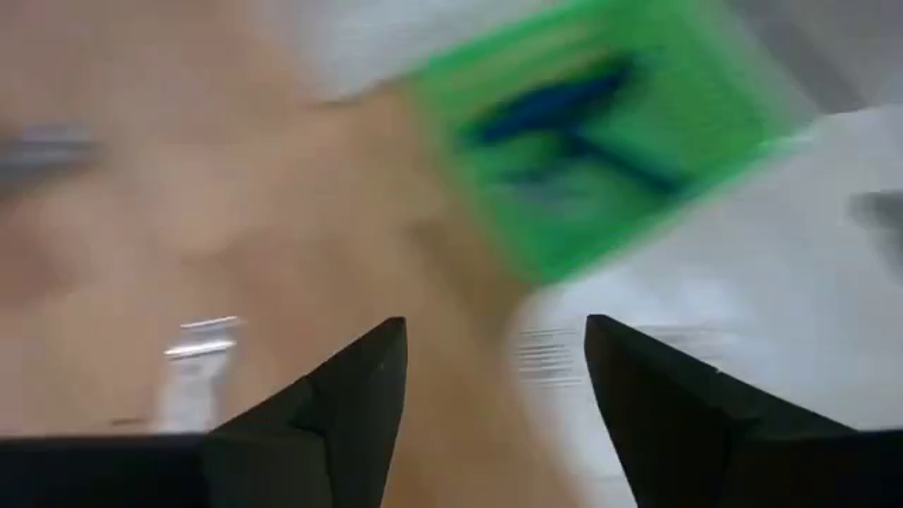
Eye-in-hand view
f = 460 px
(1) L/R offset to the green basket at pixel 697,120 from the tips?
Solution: Right 12.6 cm
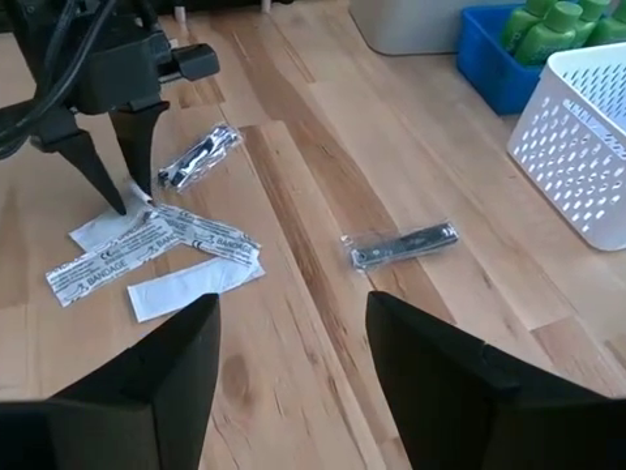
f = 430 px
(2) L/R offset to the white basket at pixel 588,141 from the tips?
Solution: Right 22.6 cm
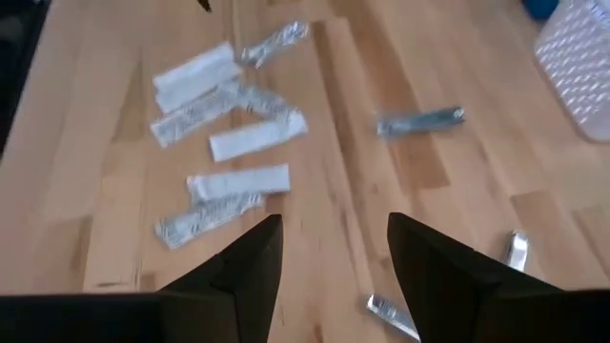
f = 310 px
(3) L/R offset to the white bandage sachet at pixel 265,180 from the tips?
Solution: Left 5.0 cm
